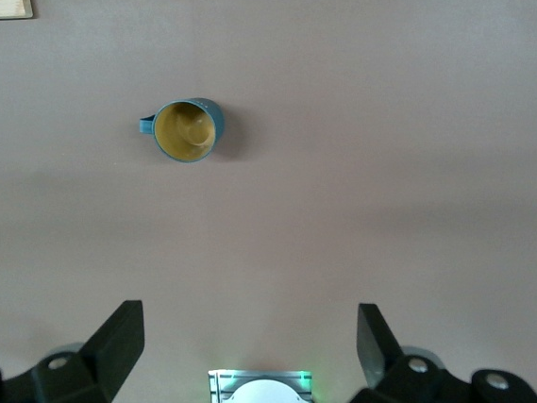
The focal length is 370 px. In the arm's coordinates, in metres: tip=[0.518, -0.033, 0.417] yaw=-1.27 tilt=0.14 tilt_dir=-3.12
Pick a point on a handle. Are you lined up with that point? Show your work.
Handle: at (146, 122)
Going straight down, the gripper lands at: (278, 149)
Error right in the image ≈ -0.173 m
Error up in the image ≈ 0.051 m
Image right, in the arm's axes = (cos(yaw), sin(yaw)) = (cos(-1.27), sin(-1.27)) = (0.296, -0.955)
Image up, in the arm's axes = (-sin(yaw), cos(yaw)) = (0.955, 0.296)
Move = error right × image right + error up × image up = -0.173 × (0.296, -0.955) + 0.051 × (0.955, 0.296) = (-0.003, 0.180) m
Target = tip + move = (0.518, -0.033) + (-0.003, 0.180) = (0.515, 0.147) m
Distance to move = √((-0.003)² + 0.180²) = 0.180 m
Lined up (within 0.02 m)? 0.180 ≥ 0.02, so no
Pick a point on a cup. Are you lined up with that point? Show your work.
Cup: at (186, 128)
Going straight down, the gripper lands at: (278, 149)
Error right in the image ≈ -0.141 m
Error up in the image ≈ 0.033 m
Image right, in the arm's axes = (cos(yaw), sin(yaw)) = (cos(-1.27), sin(-1.27)) = (0.296, -0.955)
Image up, in the arm's axes = (-sin(yaw), cos(yaw)) = (0.955, 0.296)
Move = error right × image right + error up × image up = -0.141 × (0.296, -0.955) + 0.033 × (0.955, 0.296) = (-0.010, 0.144) m
Target = tip + move = (0.518, -0.033) + (-0.010, 0.144) = (0.508, 0.111) m
Distance to move = √((-0.010)² + 0.144²) = 0.144 m
Lined up (within 0.02 m)? 0.144 ≥ 0.02, so no
